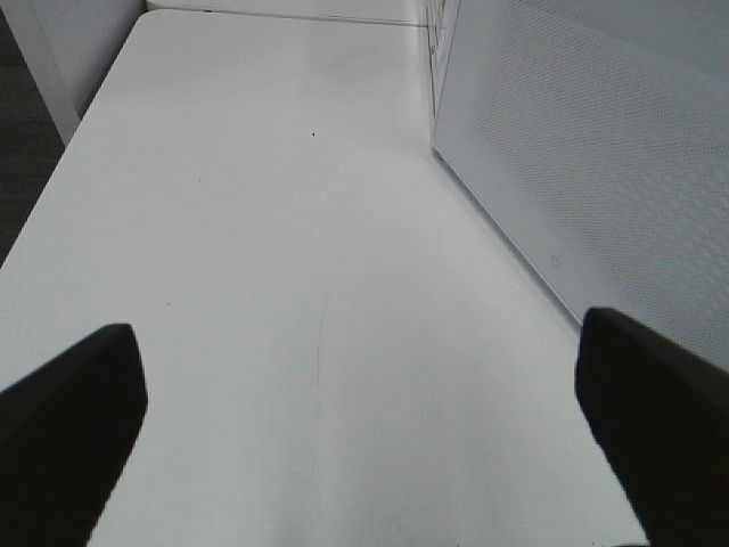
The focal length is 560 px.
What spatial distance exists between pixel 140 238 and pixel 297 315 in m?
0.148

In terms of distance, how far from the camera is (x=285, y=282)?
436mm

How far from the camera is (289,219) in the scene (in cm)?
48.0

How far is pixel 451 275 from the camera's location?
452 millimetres

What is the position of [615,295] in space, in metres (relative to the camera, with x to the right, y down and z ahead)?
(0.169, 0.032, 0.378)

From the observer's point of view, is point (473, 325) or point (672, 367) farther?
point (473, 325)

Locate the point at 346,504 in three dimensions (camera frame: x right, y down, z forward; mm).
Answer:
(-9, 151, 334)

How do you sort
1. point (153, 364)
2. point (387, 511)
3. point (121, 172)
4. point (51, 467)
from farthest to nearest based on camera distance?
point (121, 172) → point (153, 364) → point (387, 511) → point (51, 467)

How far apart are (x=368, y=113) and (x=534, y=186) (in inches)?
8.91

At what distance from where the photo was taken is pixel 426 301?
1.421 ft

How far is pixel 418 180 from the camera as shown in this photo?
20.55 inches

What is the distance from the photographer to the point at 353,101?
0.596 m

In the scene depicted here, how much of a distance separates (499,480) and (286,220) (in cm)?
25.9

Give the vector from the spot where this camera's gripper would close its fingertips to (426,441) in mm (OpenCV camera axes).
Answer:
(41, 92, 241)

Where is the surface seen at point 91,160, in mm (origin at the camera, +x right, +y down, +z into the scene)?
(-244, -80, 512)

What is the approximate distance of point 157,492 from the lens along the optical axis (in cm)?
33.2

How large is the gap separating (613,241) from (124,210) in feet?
1.243

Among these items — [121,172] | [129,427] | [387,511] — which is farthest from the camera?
[121,172]

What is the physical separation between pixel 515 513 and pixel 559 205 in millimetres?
204

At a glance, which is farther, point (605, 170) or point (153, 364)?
point (153, 364)

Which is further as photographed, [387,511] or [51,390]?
[387,511]

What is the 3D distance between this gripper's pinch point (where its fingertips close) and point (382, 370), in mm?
277

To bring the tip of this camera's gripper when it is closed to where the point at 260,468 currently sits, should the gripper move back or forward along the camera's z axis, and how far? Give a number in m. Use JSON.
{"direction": "forward", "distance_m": 0.223}

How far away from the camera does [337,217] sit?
48.5 cm

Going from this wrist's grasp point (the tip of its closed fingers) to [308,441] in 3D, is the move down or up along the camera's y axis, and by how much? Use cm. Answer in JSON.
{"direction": "down", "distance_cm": 9.0}

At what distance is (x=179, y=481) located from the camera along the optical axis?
337 millimetres

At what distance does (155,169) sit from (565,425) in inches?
15.58
